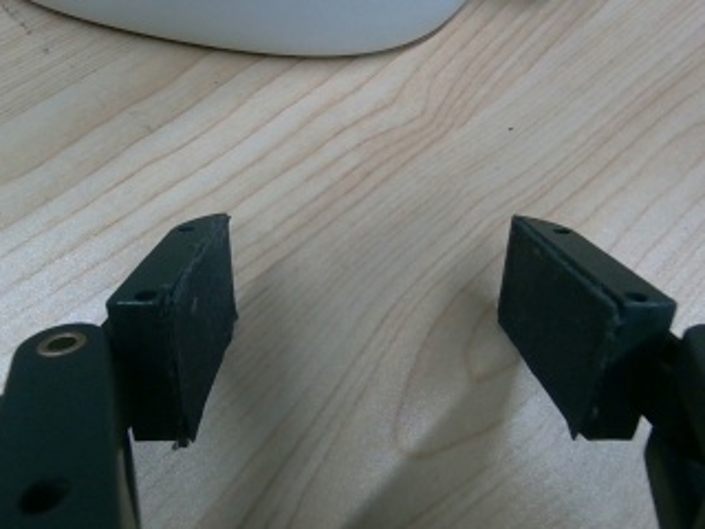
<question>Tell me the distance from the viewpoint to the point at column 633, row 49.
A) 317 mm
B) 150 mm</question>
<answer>B</answer>
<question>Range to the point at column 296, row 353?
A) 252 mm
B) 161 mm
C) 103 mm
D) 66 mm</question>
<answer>C</answer>
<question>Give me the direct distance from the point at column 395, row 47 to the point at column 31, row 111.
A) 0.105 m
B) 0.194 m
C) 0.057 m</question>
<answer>A</answer>
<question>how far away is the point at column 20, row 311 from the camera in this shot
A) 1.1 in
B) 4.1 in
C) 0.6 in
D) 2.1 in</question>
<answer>B</answer>
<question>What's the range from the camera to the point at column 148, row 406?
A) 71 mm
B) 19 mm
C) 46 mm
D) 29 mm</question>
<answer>A</answer>
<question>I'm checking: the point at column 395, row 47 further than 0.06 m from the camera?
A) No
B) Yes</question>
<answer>B</answer>
